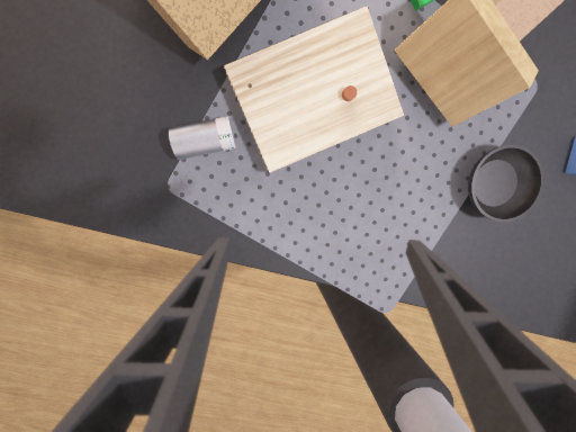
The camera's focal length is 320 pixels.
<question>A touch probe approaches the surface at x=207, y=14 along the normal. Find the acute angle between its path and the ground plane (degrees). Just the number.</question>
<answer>45</answer>
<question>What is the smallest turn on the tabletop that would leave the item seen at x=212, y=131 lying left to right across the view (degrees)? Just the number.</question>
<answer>12</answer>
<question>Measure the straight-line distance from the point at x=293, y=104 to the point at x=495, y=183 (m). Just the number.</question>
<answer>0.26</answer>
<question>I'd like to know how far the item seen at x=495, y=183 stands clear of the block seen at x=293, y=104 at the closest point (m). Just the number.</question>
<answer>0.10</answer>
